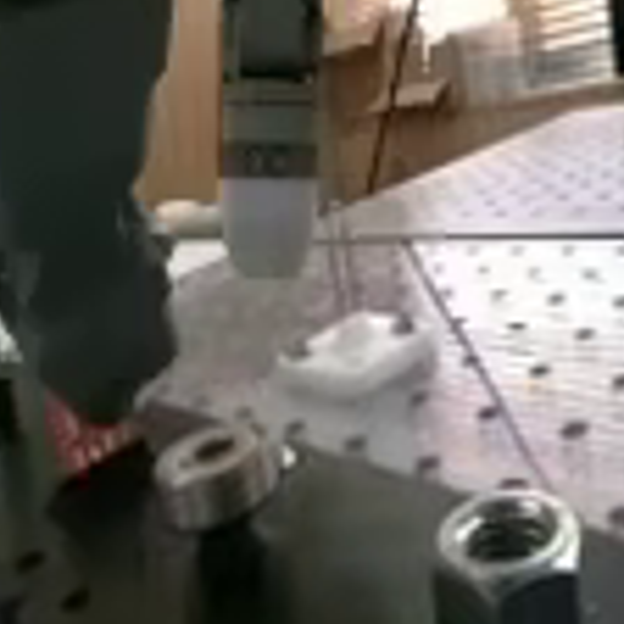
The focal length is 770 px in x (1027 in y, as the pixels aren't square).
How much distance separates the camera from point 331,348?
0.827 feet

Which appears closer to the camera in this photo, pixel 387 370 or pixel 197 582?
pixel 197 582

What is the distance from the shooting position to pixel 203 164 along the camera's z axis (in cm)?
313.2

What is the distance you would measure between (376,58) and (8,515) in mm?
3333

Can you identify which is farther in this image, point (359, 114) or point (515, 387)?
point (359, 114)

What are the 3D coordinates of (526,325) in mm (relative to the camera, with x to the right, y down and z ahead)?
(70, 3, 247)

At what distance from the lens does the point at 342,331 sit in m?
0.250

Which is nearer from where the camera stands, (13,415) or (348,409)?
(348,409)

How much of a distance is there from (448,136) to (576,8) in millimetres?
675

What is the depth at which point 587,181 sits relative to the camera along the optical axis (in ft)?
1.412

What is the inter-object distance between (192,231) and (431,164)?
3.595ft

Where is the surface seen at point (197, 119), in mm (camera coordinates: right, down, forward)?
(-462, -592, 3099)

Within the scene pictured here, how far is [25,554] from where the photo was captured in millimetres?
180

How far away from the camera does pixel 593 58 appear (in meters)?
2.692

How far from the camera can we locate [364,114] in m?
3.498

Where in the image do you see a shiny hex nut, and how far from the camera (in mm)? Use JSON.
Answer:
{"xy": [509, 571], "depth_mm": 94}

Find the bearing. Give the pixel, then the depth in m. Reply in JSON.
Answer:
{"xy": [214, 476], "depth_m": 0.145}

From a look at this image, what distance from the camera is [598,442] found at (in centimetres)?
17.1

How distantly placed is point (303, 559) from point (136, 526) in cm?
4.7
